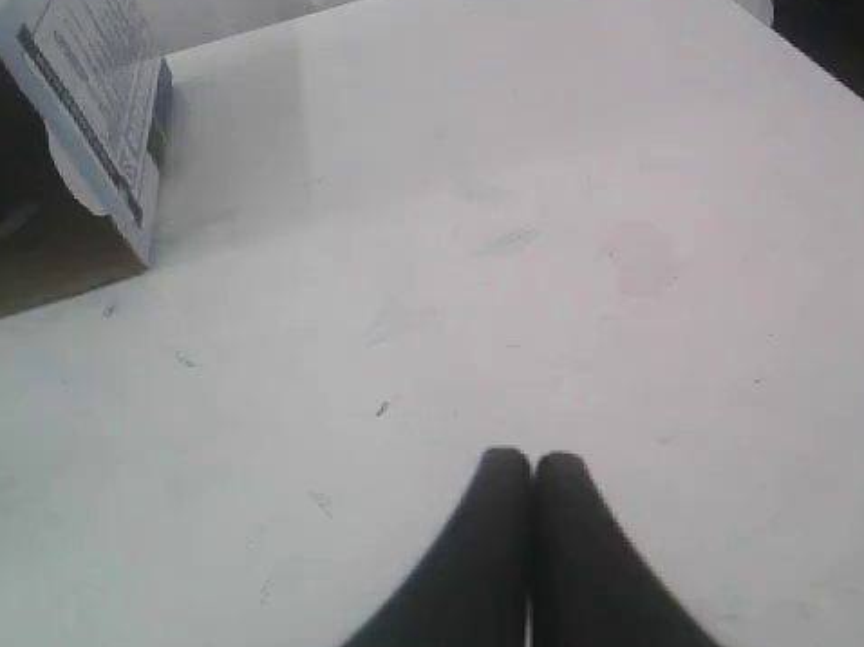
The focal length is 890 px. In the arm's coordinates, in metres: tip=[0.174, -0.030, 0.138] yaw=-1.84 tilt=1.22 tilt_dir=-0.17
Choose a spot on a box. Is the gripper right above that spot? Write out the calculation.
Box: at (62, 75)
Where the gripper would land: below the image
Error right in the image ≈ -0.243 m
Error up in the image ≈ 0.318 m
Image right, in the arm's axes = (cos(yaw), sin(yaw)) = (cos(-1.84), sin(-1.84)) = (-0.266, -0.964)
Image up, in the arm's axes = (-sin(yaw), cos(yaw)) = (0.964, -0.266)
Move = error right × image right + error up × image up = -0.243 × (-0.266, -0.964) + 0.318 × (0.964, -0.266) = (0.371, 0.150) m
Goal = tip + move = (0.174, -0.030) + (0.371, 0.150) = (0.545, 0.120) m
Distance to move = √(0.371² + 0.150²) = 0.400 m
Lined up (within 0.02 m)? 0.400 ≥ 0.02, so no
